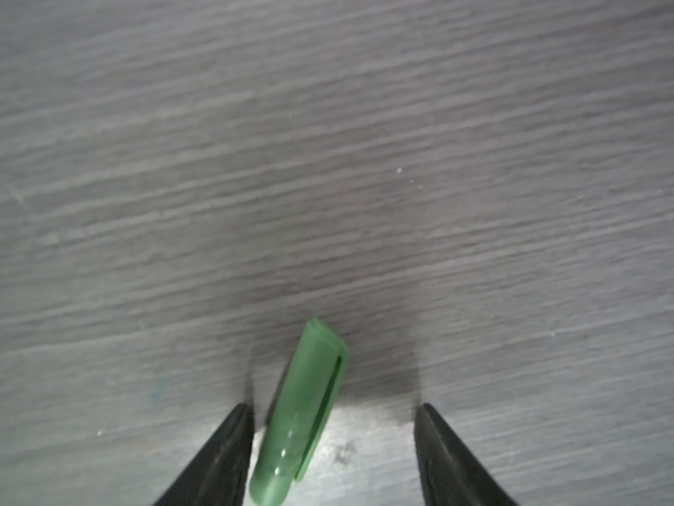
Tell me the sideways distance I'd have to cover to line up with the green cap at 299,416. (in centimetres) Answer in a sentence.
To be in line with the green cap at 299,416, the fingertips should slide 1.0 cm left.
